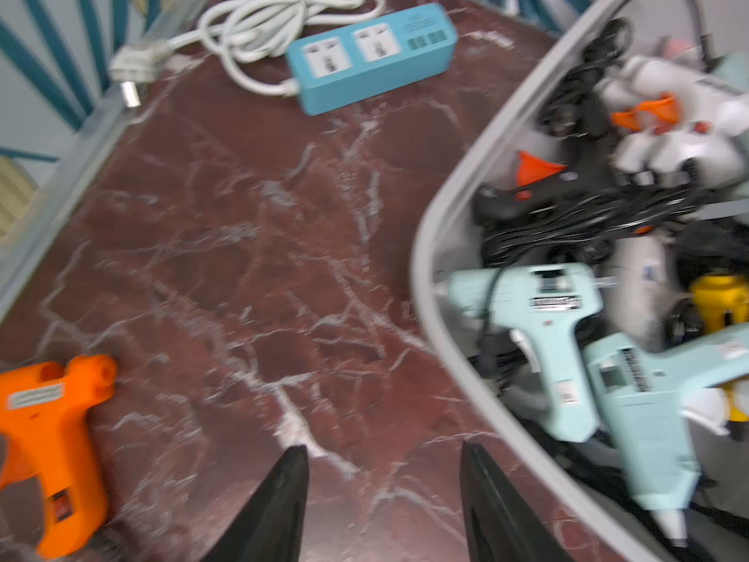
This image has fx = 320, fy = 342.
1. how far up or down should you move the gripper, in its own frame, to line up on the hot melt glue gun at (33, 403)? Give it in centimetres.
down 6.8 cm
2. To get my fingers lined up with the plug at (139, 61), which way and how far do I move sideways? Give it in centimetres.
left 21.5 cm
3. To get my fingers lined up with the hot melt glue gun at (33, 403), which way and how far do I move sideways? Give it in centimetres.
left 22.3 cm
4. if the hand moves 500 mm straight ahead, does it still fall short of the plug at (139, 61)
no
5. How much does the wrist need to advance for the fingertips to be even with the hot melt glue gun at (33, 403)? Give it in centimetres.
8.3 cm
